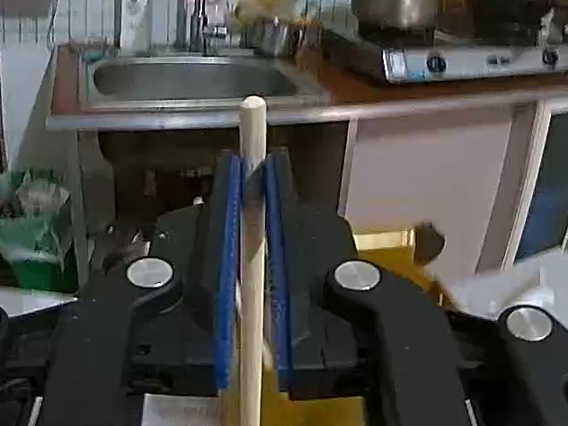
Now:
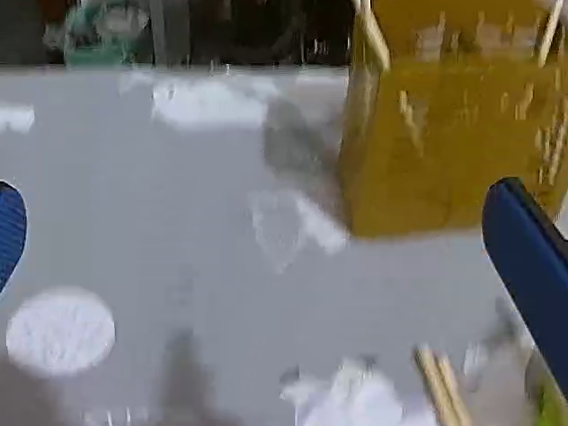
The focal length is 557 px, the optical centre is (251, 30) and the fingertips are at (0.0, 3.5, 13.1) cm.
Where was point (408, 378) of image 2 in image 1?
out of view
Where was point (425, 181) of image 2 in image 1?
out of view
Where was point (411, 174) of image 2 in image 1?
[290, 422]
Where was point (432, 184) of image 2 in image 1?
out of view
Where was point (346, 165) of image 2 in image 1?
[228, 414]
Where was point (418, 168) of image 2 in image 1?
[297, 417]
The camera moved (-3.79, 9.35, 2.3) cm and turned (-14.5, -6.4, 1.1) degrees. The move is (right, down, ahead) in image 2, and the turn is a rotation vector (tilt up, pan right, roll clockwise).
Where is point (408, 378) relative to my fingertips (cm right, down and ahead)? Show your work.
Same point in image 1: out of view, so can't triangulate
Estimated depth ≈ 23.6 cm
Right of the camera ≈ 8.0 cm
Down from the camera ≈ 17.8 cm
From the fingertips = (right, down, depth) − fingertips = (8.0, 17.8, 23.6) − (0.0, 3.5, 13.1) = (8.0, 14.3, 10.5) cm
Would the fingertips close on that exact spot? no
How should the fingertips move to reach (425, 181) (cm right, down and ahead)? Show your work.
Same point in image 1: out of view, so can't triangulate
Estimated depth ≈ 31.1 cm
Right of the camera ≈ 10.4 cm
Down from the camera ≈ 9.0 cm
From the fingertips = (right, down, depth) − fingertips = (10.4, 9.0, 31.1) − (0.0, 3.5, 13.1) = (10.4, 5.5, 18.0) cm
Would the fingertips close on that exact spot? no
